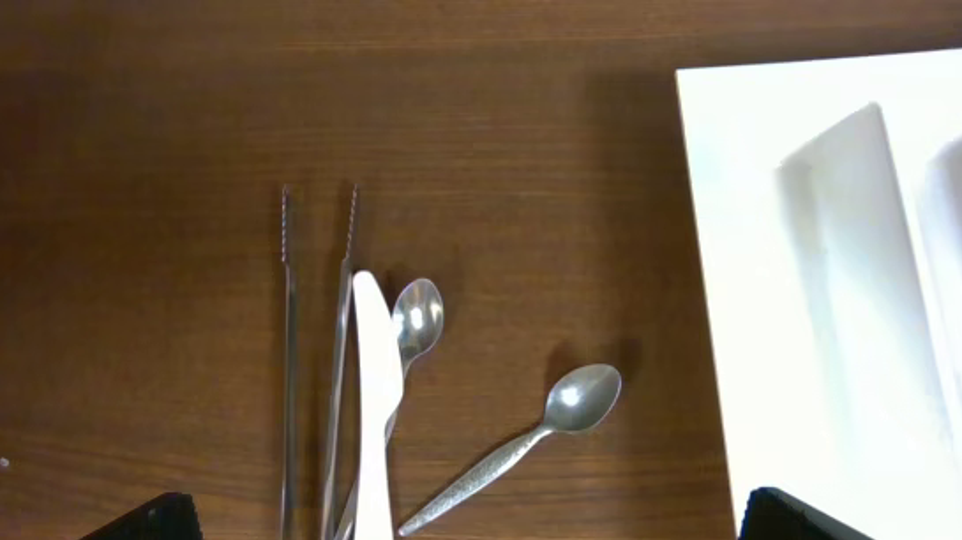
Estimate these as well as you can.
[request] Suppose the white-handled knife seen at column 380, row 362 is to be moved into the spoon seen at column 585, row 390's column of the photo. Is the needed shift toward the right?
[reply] Yes.
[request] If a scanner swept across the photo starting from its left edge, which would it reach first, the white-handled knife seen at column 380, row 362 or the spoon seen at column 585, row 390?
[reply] The white-handled knife.
